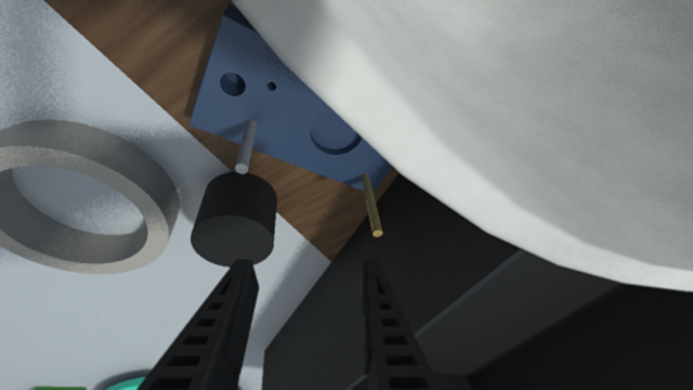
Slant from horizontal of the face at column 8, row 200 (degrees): 90
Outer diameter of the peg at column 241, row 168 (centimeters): 0.5
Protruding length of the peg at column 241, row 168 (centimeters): 3.6
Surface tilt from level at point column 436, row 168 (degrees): 0
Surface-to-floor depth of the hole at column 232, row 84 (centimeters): 1.4
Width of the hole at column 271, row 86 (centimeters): 0.4
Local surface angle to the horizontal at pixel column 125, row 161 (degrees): 90
